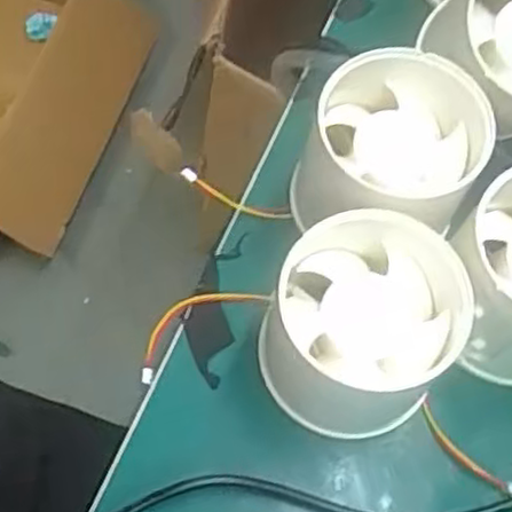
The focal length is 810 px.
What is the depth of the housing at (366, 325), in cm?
24.1
